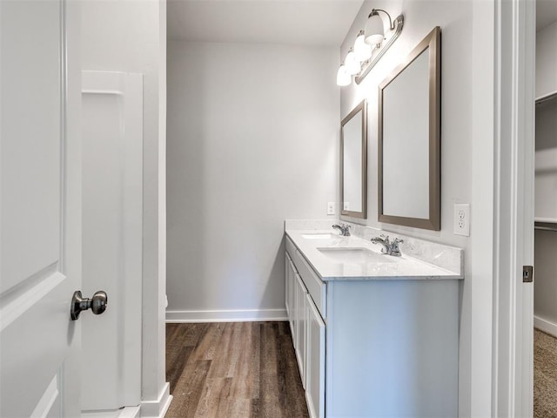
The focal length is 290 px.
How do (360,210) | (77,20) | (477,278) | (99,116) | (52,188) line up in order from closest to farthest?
(52,188) → (77,20) → (477,278) → (99,116) → (360,210)

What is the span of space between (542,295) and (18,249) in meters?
3.28

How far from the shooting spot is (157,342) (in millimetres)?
1461

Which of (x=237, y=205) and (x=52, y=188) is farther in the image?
(x=237, y=205)

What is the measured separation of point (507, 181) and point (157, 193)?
57.8 inches

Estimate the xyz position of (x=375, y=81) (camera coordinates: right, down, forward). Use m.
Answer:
(0.64, -0.84, 1.89)

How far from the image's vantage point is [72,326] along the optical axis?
590mm

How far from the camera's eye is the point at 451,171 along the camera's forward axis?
118 cm

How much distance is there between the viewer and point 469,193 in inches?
42.3

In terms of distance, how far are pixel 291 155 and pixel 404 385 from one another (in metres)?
2.04

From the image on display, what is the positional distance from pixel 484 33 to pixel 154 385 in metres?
2.07

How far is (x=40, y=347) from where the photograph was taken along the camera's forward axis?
0.45 m

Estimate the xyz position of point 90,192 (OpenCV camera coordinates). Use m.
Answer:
(-0.91, -0.08, 1.39)

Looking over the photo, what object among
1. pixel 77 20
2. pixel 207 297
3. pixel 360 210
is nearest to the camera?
pixel 77 20

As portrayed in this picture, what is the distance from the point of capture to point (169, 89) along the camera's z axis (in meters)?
2.61

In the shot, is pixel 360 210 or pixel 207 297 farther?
pixel 207 297

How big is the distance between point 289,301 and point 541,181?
2269 millimetres

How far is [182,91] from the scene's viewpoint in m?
2.63

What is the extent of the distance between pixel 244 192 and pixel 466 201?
1.92 m

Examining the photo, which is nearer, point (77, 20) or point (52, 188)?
point (52, 188)

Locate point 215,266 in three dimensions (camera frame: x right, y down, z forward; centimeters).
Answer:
(-59, 54, 268)

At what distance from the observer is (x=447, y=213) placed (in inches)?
47.3

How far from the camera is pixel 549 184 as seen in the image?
89.0 inches
